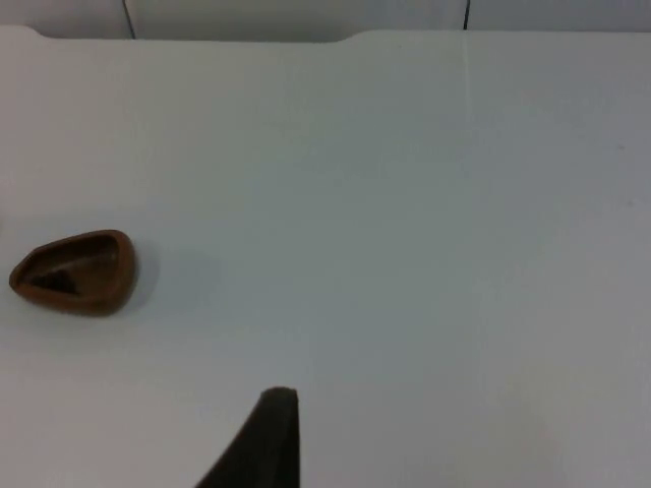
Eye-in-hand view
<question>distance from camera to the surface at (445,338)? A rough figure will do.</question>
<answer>45 cm.</answer>
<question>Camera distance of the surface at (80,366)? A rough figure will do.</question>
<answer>45 cm.</answer>
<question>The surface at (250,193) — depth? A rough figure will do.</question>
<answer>56 cm.</answer>
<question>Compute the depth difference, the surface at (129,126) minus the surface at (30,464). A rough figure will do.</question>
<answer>22 cm.</answer>
